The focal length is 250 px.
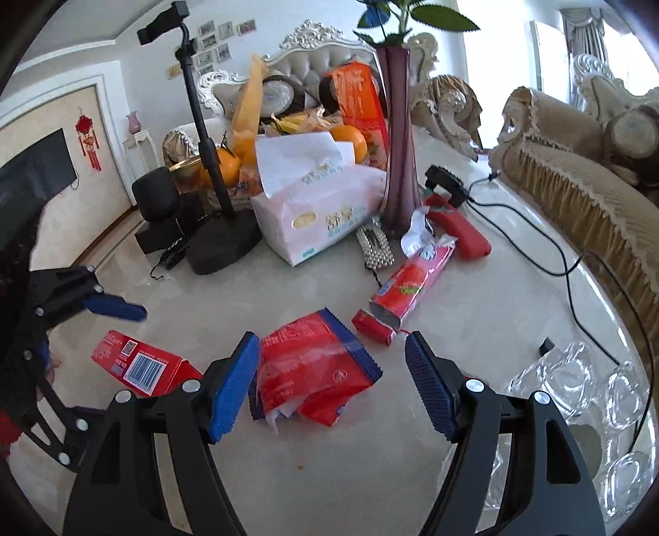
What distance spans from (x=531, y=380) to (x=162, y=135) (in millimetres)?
3539

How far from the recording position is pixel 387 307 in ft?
0.553

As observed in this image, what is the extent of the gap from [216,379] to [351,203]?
21.2 centimetres

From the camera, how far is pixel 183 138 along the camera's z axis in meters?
1.049

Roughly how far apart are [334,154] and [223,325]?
0.204 m

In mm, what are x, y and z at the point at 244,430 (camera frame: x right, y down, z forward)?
(-56, 101, 128)

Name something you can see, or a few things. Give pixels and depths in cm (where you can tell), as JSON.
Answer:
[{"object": "glass dish", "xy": [577, 396]}, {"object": "purple vase", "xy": [398, 140], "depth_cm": 21.2}, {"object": "cable", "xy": [506, 210]}, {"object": "tissue pack", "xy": [317, 210], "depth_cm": 23.3}]

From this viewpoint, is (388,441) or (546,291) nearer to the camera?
(388,441)

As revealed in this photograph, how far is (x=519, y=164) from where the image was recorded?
0.735 metres

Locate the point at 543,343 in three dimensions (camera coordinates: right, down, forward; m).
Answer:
(0.154, 0.054, 0.132)

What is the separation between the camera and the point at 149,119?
2.092 metres

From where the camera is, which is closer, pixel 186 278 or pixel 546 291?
pixel 546 291

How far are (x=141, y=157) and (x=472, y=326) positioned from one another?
364.5 cm

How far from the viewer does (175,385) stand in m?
0.112

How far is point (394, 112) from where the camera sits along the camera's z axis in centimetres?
19.4

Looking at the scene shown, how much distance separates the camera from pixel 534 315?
15.7 cm

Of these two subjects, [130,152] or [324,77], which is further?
[130,152]

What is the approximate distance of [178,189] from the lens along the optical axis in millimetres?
365
